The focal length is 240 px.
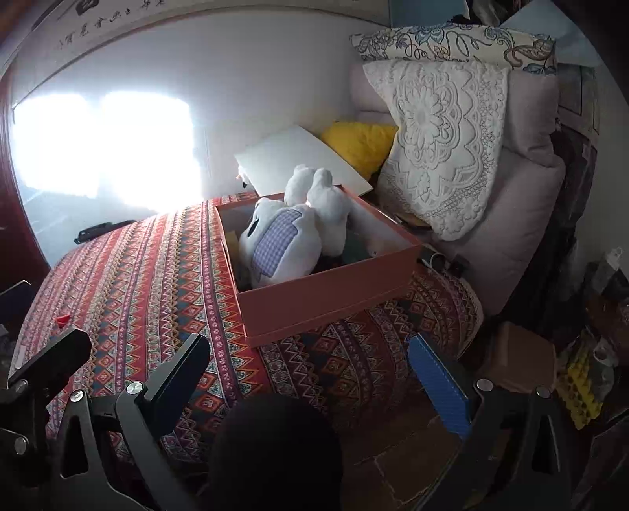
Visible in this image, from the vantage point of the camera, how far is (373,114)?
85.3 centimetres

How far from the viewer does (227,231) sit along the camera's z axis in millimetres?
581

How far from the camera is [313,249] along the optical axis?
37.2 cm

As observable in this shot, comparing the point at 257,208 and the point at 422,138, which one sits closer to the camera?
the point at 257,208

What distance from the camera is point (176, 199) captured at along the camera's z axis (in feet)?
3.028

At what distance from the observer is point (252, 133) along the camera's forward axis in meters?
0.893

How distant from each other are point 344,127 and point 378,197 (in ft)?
1.064

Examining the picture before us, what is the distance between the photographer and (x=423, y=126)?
57.4 cm

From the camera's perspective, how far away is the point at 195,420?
28.8cm

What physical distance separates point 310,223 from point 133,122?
90.7cm

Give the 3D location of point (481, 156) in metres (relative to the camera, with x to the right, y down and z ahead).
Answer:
(0.436, -0.282, 0.450)

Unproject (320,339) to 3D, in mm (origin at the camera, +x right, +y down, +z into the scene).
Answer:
(20, 130, 422)

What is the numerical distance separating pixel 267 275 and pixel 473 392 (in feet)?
1.127

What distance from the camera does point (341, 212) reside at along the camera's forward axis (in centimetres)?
41.0

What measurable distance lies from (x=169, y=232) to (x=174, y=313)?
39.9 centimetres

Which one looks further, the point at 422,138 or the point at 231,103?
the point at 231,103

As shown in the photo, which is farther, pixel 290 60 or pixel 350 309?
pixel 290 60
